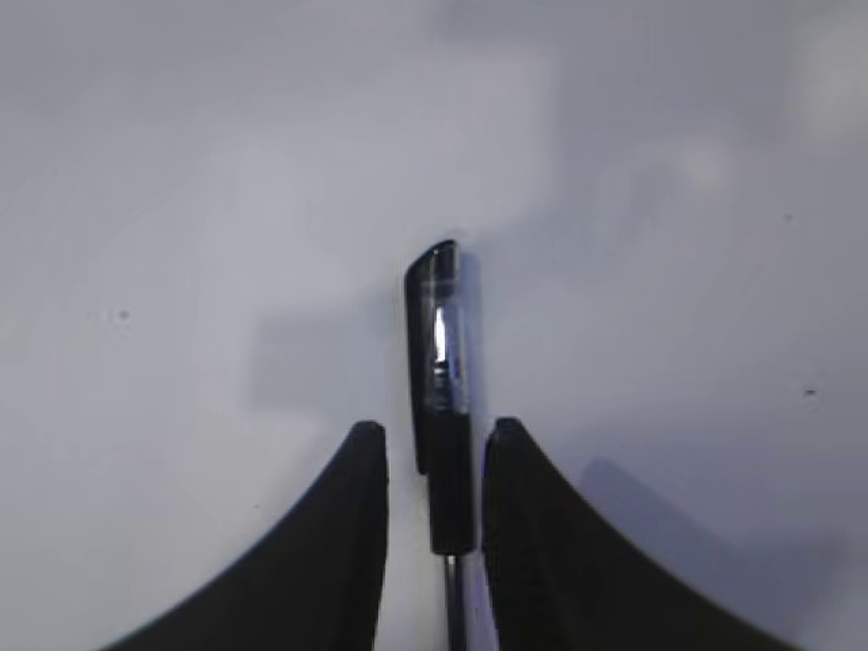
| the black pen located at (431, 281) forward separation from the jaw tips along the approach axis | 1.5 inches |
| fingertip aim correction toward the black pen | Right by 0.0 inches, then up by 0.6 inches |
